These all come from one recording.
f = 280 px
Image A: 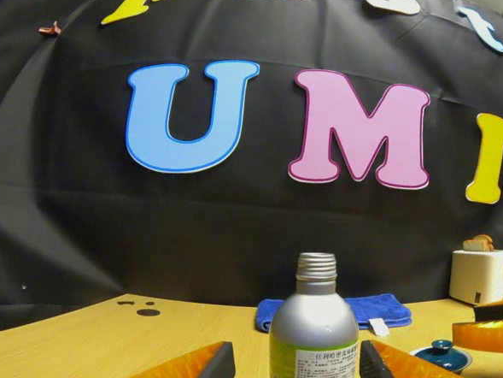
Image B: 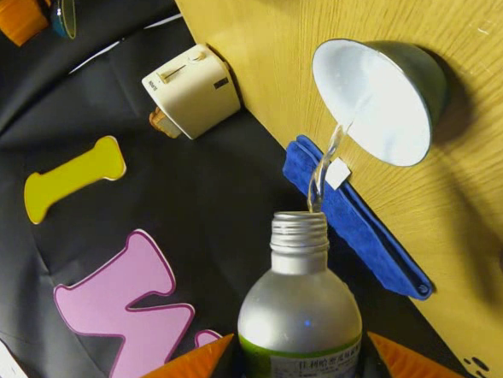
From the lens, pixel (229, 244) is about 47.5 cm away.
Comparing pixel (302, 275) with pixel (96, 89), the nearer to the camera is pixel (302, 275).
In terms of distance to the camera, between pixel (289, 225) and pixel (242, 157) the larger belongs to pixel (242, 157).
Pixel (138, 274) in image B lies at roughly 44.8 cm from the camera.
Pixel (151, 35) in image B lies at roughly 48.6 cm from the camera.
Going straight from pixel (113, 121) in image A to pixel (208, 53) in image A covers 31.8 cm.
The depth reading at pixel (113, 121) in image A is 66.1 cm.
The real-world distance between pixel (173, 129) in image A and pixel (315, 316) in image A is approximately 59.5 cm.
